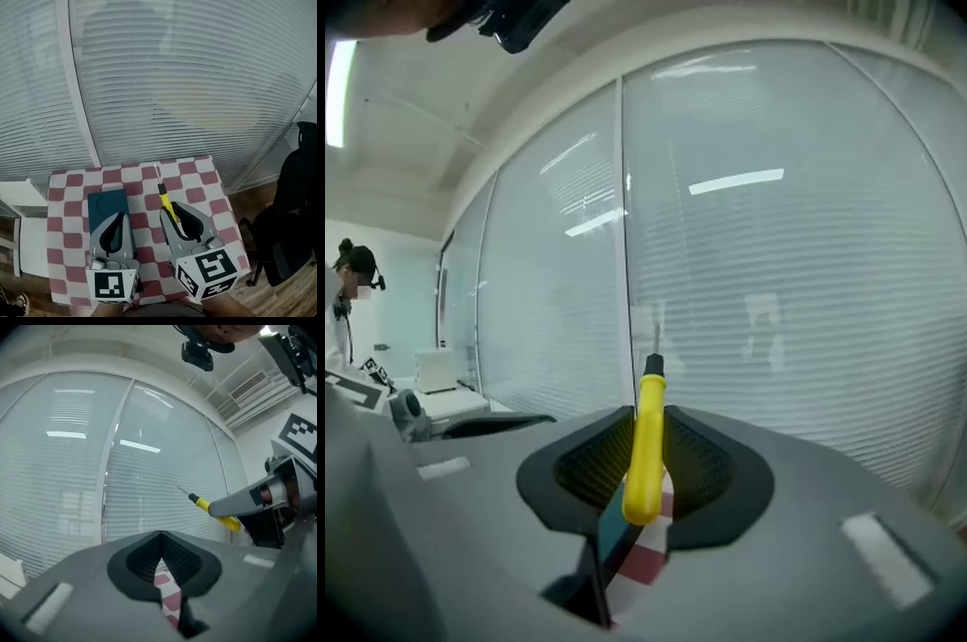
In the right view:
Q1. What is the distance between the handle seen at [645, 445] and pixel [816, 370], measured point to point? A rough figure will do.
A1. 411 millimetres.

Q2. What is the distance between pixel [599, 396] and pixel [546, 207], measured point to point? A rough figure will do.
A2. 733 millimetres.

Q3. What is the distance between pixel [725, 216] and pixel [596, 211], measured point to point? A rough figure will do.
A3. 386 millimetres.

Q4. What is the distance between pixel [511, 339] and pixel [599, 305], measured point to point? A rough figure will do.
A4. 512 millimetres.

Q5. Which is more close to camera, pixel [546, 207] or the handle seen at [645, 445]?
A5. The handle seen at [645, 445].

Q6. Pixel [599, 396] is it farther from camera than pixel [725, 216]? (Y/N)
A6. Y.

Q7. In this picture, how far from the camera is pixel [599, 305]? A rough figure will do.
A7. 530 millimetres.

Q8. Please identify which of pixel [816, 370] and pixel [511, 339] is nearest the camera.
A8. Pixel [816, 370].

